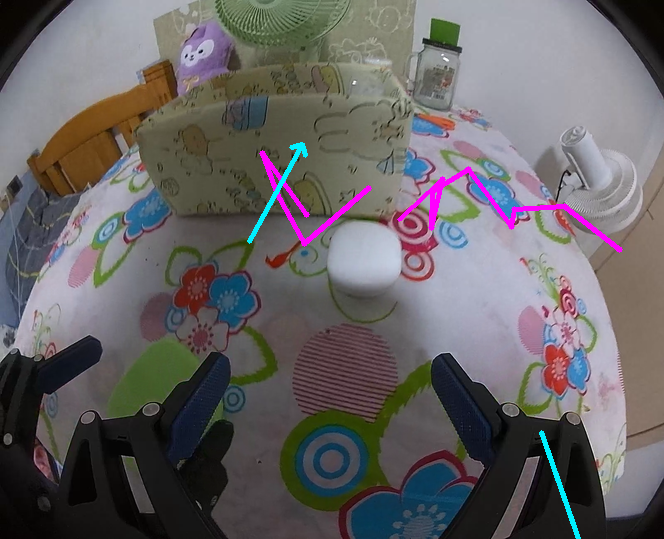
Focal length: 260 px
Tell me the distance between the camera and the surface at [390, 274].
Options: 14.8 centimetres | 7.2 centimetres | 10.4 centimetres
14.8 centimetres
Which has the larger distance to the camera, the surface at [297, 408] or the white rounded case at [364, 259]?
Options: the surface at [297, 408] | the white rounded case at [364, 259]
the white rounded case at [364, 259]
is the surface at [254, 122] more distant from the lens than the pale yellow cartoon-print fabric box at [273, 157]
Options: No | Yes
No
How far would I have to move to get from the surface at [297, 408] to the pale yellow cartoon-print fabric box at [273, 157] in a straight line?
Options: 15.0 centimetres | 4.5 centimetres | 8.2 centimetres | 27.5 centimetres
15.0 centimetres
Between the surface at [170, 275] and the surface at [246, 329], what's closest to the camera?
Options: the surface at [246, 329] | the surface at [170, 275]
the surface at [246, 329]
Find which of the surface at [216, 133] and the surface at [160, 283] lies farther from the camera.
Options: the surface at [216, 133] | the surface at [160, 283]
the surface at [160, 283]
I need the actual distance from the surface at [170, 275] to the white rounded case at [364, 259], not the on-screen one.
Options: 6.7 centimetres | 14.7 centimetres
14.7 centimetres
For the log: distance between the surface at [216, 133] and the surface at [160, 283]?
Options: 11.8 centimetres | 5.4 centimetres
11.8 centimetres
